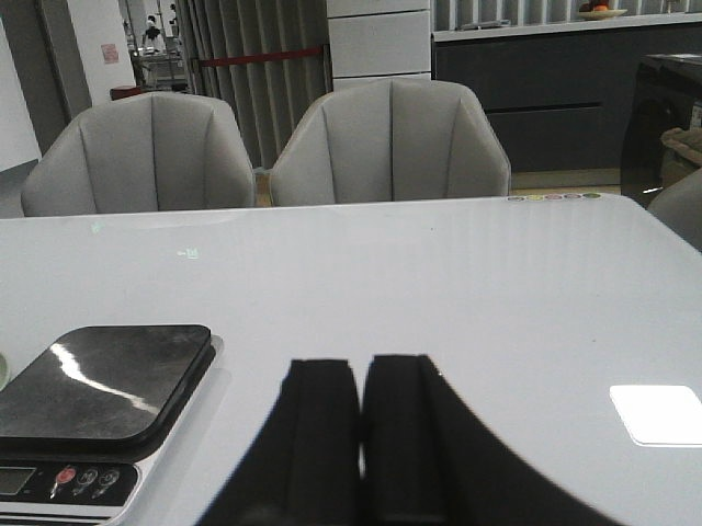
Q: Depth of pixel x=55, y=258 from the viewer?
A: about 77.0 cm
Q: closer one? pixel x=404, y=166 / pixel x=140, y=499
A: pixel x=140, y=499
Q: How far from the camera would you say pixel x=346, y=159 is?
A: about 115.4 cm
